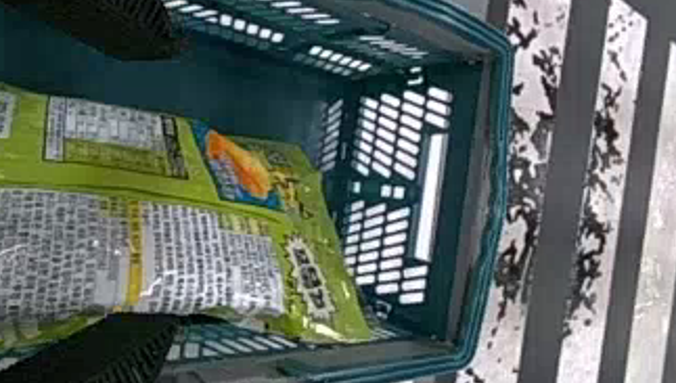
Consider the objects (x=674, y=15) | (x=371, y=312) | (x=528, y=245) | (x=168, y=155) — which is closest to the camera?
(x=168, y=155)

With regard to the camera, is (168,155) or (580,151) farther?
(580,151)

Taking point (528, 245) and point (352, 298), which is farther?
point (528, 245)

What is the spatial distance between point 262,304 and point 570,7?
2.124 metres

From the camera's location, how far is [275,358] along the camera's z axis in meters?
0.225

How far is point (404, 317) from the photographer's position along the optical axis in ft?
1.030

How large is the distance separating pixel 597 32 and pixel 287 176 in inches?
87.53

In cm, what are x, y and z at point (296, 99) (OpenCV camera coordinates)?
(-3.3, -7.4, 36.2)

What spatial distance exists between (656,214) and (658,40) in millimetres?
968

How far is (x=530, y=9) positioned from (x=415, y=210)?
1.741m

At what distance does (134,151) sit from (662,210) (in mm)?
3100

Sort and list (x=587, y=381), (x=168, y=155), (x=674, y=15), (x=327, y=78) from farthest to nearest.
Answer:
(x=674, y=15) > (x=587, y=381) > (x=327, y=78) > (x=168, y=155)

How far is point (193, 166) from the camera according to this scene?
0.253 metres

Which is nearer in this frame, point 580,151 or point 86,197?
point 86,197

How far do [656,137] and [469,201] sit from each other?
279.2 centimetres

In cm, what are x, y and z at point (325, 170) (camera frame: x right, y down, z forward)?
(-1.0, -1.8, 38.2)

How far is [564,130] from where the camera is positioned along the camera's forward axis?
194.1cm

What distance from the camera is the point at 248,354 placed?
0.224m

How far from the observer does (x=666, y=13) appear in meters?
2.421

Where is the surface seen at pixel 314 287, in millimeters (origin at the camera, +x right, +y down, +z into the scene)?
(-13, 56, 263)

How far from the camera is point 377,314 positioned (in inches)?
12.91

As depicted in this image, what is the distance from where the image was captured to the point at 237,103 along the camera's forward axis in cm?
33.6

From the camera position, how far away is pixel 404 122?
1.074ft
